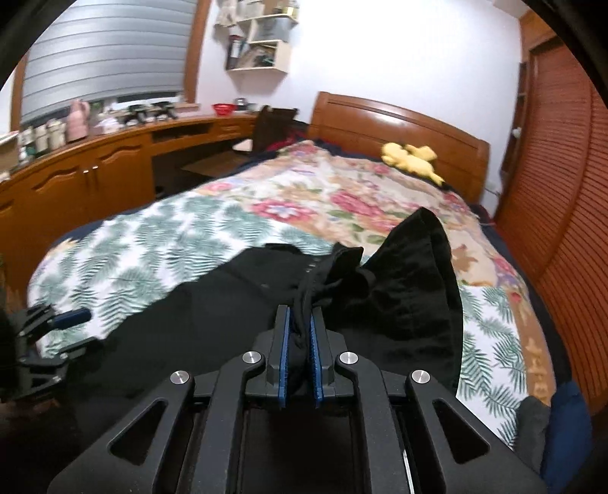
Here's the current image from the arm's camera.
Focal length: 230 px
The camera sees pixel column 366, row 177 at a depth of 1301 mm.
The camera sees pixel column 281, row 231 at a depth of 665 mm.
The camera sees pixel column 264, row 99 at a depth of 1864 mm.
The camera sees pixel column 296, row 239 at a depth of 642 mm.
